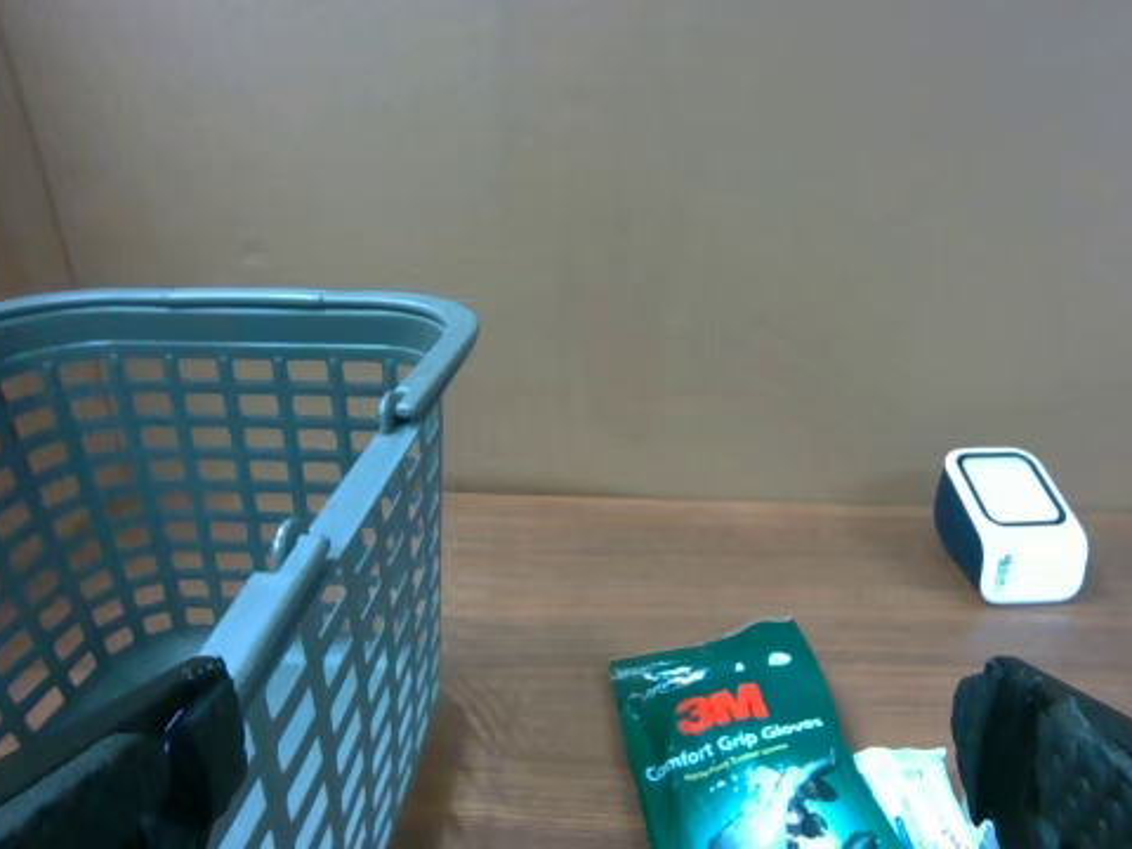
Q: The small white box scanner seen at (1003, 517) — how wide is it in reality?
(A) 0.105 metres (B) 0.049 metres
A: A
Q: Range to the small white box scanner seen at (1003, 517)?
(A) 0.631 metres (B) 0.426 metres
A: A
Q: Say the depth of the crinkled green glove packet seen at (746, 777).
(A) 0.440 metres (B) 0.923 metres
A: A
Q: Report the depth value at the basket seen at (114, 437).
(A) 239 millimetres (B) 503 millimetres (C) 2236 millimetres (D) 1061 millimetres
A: B
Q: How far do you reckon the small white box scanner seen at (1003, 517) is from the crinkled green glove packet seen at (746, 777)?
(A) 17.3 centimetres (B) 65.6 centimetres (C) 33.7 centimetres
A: C
